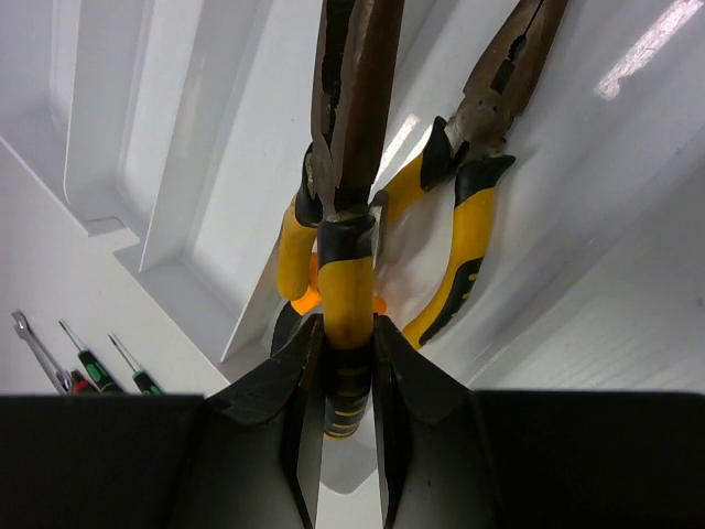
closer to camera (the spot at pixel <174, 352> vs the spot at pixel <195, 129>): spot at pixel <195, 129>
the white tray at <187, 132> behind the spot at pixel <489, 402> (depth) (inches): 7.5
the white tray at <187, 132>–the spot at pixel <195, 129> distance (inches): 0.2
the spot at pixel <700, 354> z-depth (inches): 5.8
the spot at pixel <499, 90> observed depth (inches): 5.7
less depth (the spot at pixel <574, 133> vs the spot at pixel <372, 484>): spot at pixel <574, 133>
the spot at pixel <489, 402> distance from the spot at pixel <372, 484> (inches): 10.0
